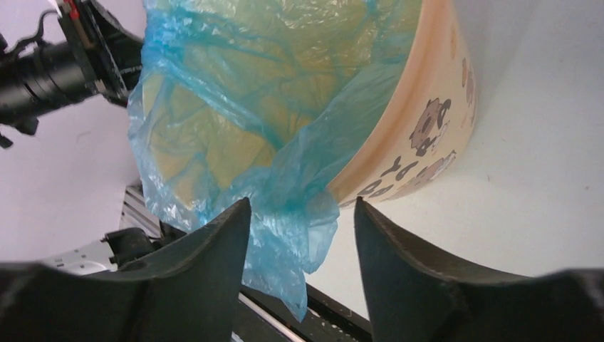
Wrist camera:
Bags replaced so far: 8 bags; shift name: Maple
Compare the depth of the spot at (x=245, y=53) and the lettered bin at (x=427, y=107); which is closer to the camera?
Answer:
the lettered bin at (x=427, y=107)
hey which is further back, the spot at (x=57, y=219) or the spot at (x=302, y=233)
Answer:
the spot at (x=57, y=219)
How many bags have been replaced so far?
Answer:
8 bags have been replaced so far.
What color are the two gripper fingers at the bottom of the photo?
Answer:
Black
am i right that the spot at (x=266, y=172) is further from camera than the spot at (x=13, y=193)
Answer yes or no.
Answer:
no
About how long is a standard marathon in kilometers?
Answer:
About 42 kilometers
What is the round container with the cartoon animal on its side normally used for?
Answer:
Holding trash
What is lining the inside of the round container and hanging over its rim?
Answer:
A thin blue plastic bag
